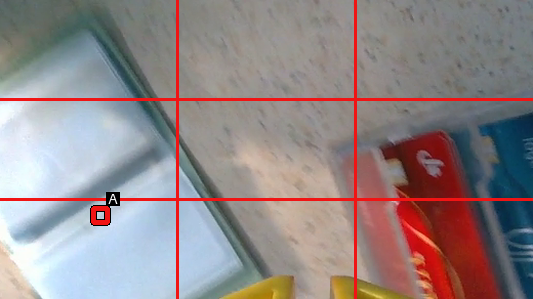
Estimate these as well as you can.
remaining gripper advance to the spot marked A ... 9.1 centimetres
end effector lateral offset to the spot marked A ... 10.2 centimetres left
